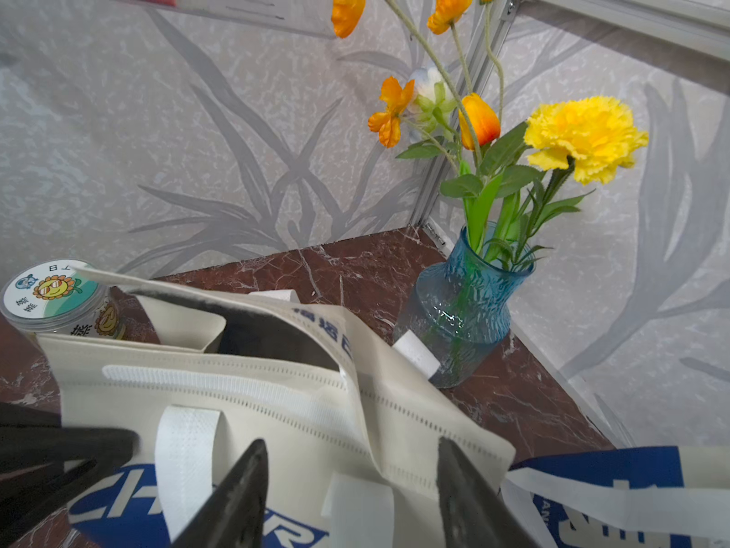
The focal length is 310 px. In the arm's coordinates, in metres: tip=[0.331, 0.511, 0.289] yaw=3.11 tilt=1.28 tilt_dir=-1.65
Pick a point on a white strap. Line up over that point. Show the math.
White strap: at (608, 505)
Spot straight below the gripper: (329, 503)
Offset right in the picture ≈ 0.184 m
Offset up in the picture ≈ 0.017 m
Picture right, in the arm's axes = (cos(yaw), sin(yaw)) = (cos(3.11), sin(3.11)) = (-1.000, 0.032)
Picture up, in the arm's axes = (-sin(yaw), cos(yaw)) = (-0.032, -1.000)
Move = offset right × picture right + offset up × picture up = 0.184 × (-1.000, 0.032) + 0.017 × (-0.032, -1.000) = (-0.185, -0.011) m
Goal = tip + move = (0.331, 0.511) + (-0.185, -0.011) = (0.146, 0.500) m
Distance to move = √((-0.185)² + (-0.011)²) = 0.185 m
Lined up already (within 0.02 m)? 0.185 ≥ 0.02, so no
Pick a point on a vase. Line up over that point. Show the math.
Vase: at (456, 313)
Spot straight below the gripper: (329, 503)
Offset right in the picture ≈ 0.147 m
Offset up in the picture ≈ 0.198 m
Picture right, in the arm's axes = (cos(yaw), sin(yaw)) = (cos(3.11), sin(3.11)) = (-1.000, 0.032)
Picture up, in the arm's axes = (-sin(yaw), cos(yaw)) = (-0.032, -1.000)
Move = offset right × picture right + offset up × picture up = 0.147 × (-1.000, 0.032) + 0.198 × (-0.032, -1.000) = (-0.153, -0.193) m
Goal = tip + move = (0.331, 0.511) + (-0.153, -0.193) = (0.178, 0.318) m
Distance to move = √((-0.153)² + (-0.193)²) = 0.246 m
Lined up already (within 0.02 m)? 0.246 ≥ 0.02, so no
